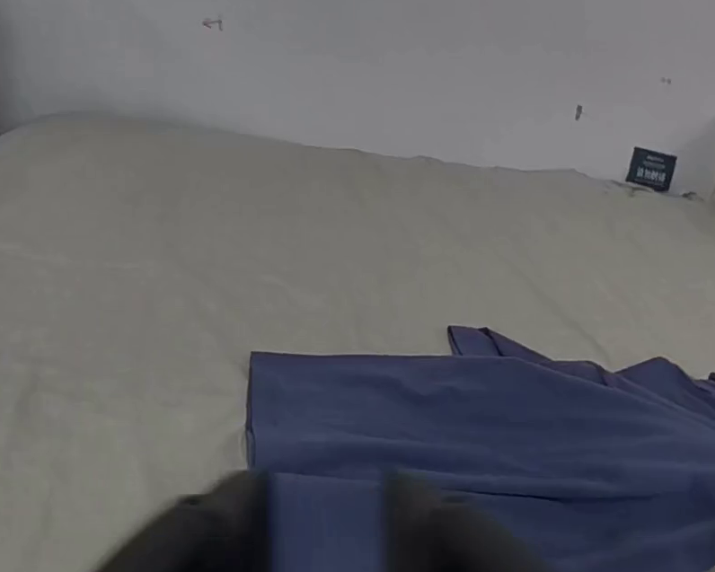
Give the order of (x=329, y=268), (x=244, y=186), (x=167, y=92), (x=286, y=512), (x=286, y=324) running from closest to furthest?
(x=286, y=512), (x=286, y=324), (x=329, y=268), (x=244, y=186), (x=167, y=92)

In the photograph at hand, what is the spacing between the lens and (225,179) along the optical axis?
2.811 feet

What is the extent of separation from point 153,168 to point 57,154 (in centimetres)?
21.1

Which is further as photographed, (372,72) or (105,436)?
(372,72)

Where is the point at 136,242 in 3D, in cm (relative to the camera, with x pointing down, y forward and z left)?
(-5.3, 61.0, 28.3)

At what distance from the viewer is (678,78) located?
123.6 cm

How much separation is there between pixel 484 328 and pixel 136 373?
1.222ft

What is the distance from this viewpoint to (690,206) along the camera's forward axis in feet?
4.054

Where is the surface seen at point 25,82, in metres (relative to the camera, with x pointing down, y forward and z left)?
(-0.533, 1.089, 0.880)

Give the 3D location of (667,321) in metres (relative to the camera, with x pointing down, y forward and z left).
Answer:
(0.058, 0.667, -0.458)

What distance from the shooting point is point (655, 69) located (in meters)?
1.221

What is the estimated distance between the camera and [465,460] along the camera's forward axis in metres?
0.394

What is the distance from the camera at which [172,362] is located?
1.459ft

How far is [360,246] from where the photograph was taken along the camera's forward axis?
0.710 m

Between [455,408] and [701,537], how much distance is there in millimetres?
253

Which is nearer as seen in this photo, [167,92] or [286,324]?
[286,324]

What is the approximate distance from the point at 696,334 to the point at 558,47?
2.885 feet

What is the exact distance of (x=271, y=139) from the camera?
116.8cm

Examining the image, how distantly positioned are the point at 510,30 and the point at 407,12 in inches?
10.75

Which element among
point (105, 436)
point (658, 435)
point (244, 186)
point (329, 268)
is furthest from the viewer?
point (244, 186)

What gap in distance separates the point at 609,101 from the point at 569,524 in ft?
4.168

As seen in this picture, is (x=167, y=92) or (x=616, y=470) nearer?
(x=616, y=470)

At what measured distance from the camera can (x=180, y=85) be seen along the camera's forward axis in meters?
1.150
